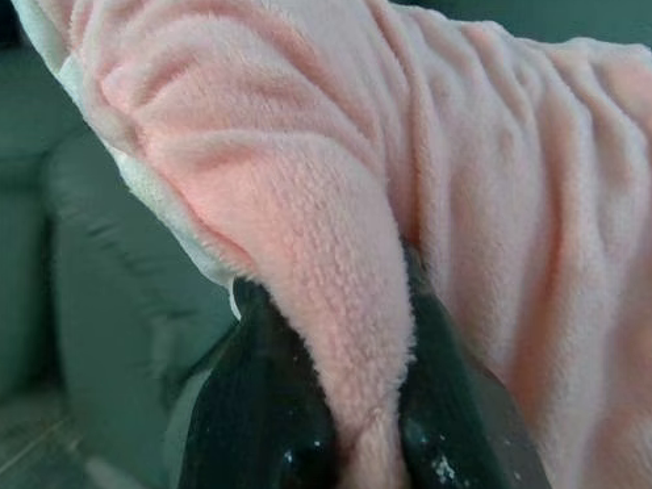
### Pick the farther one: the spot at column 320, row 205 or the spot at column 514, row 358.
Probably the spot at column 514, row 358.

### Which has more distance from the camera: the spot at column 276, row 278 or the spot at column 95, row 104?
It would be the spot at column 95, row 104.

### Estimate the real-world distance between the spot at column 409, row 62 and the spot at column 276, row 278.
Just about 71 millimeters.

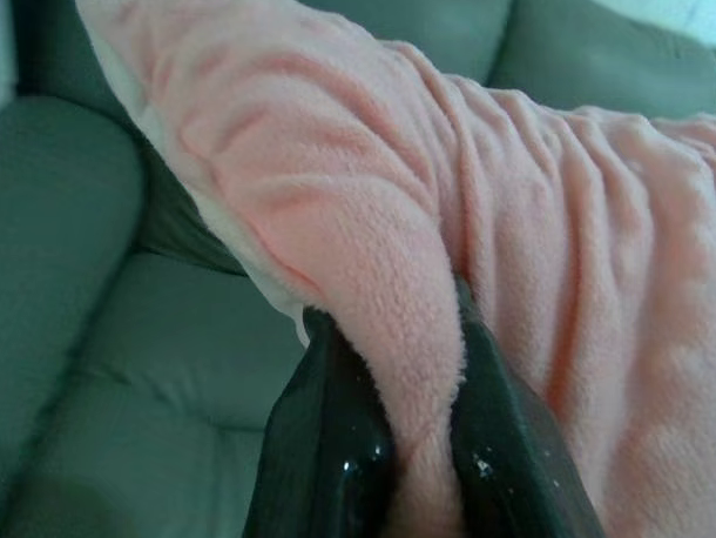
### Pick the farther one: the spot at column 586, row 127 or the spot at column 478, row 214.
Probably the spot at column 586, row 127.

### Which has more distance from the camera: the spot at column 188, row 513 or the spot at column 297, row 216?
It would be the spot at column 188, row 513.

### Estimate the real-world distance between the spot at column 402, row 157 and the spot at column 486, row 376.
Just about 49 millimeters.

